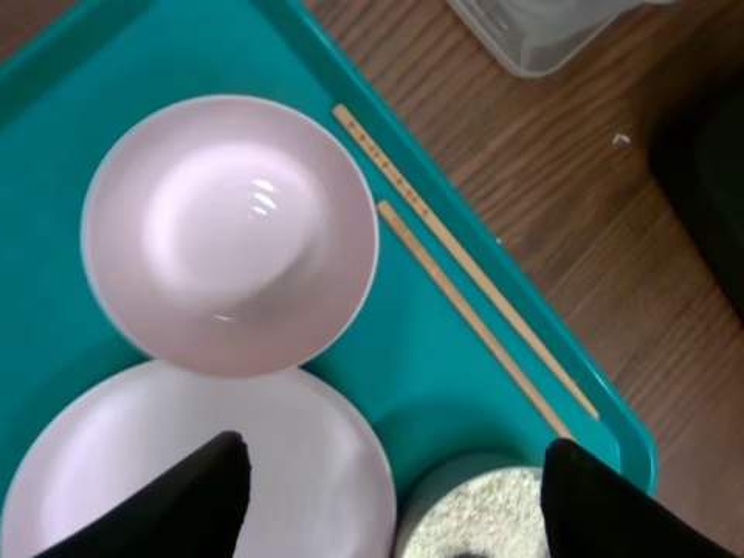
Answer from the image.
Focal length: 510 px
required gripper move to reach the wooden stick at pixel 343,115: Left 3 cm, up 3 cm, forward 20 cm
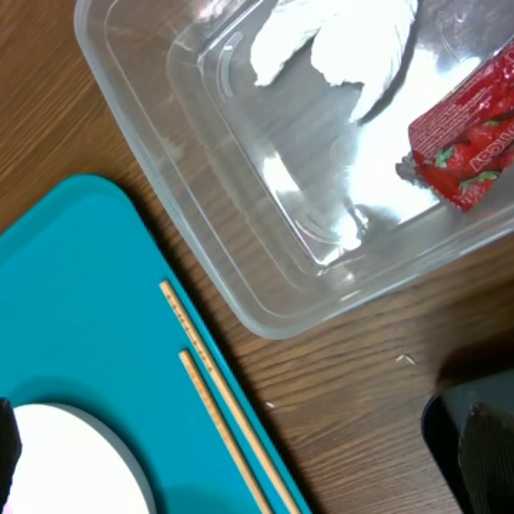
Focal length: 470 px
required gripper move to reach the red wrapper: Right 11 cm, up 3 cm, forward 15 cm
